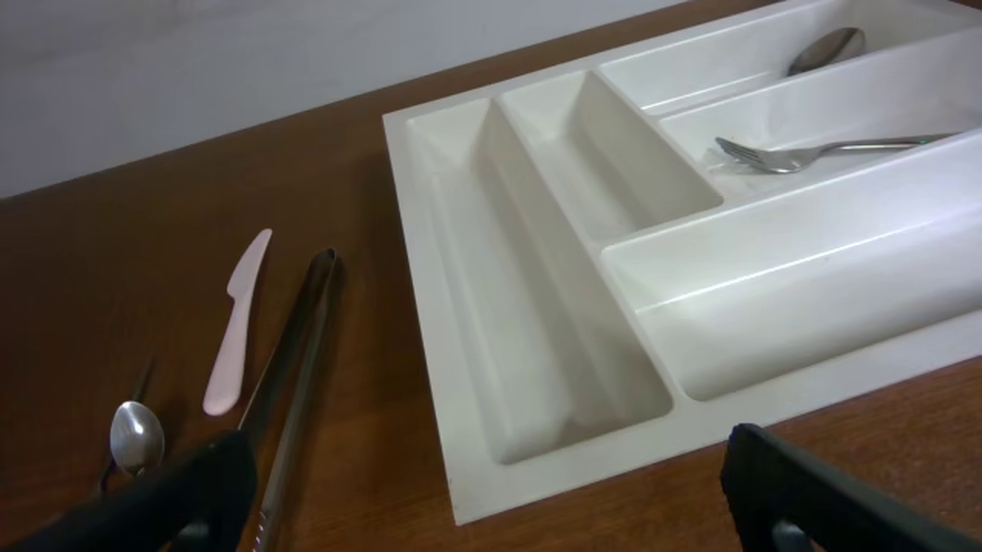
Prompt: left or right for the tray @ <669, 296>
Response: Right.

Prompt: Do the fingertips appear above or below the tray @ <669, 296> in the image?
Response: Below.

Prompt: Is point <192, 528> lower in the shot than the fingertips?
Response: Yes.

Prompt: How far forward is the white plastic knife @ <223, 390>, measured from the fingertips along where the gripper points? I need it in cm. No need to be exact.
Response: 16 centimeters.

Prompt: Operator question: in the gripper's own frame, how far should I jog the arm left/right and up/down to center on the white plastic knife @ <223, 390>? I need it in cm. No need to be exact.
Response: Left by 16 centimeters and down by 12 centimeters.

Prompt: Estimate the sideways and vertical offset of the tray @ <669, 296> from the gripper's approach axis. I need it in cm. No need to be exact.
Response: Right by 10 centimeters and down by 6 centimeters.

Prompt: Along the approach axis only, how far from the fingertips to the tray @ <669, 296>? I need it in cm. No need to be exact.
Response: 18 centimeters.

